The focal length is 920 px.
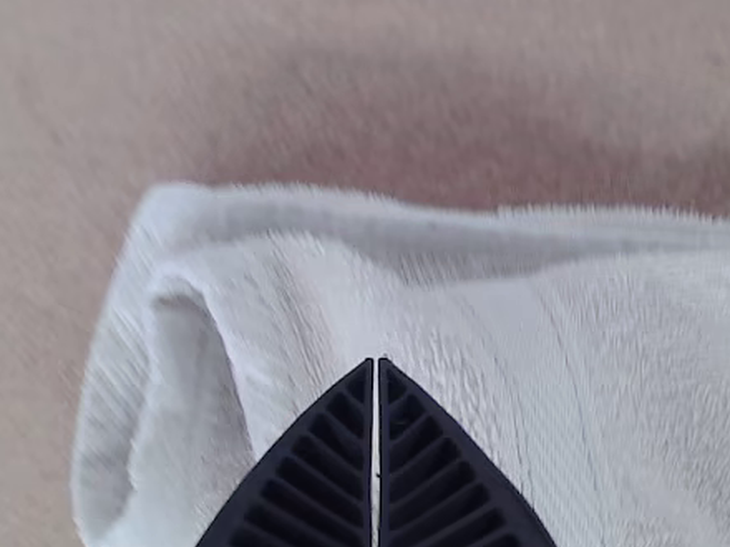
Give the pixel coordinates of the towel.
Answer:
(659,401)

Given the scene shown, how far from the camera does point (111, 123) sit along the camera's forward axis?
264 millimetres

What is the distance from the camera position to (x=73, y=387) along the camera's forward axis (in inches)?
10.09

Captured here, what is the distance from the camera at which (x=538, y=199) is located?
0.792 ft

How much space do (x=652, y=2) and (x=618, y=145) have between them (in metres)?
0.047

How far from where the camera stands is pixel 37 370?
25.9 centimetres

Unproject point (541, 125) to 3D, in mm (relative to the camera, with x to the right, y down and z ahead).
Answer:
(48, -41, 244)

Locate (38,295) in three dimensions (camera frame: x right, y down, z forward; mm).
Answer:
(-99, 7, 262)

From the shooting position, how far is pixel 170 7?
268mm

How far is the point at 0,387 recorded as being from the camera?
0.856 feet

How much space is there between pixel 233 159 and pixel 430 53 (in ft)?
0.208

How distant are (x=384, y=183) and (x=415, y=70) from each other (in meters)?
0.034

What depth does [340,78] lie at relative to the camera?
255mm

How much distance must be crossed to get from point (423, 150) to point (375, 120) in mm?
16

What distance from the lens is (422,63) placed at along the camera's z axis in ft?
0.828
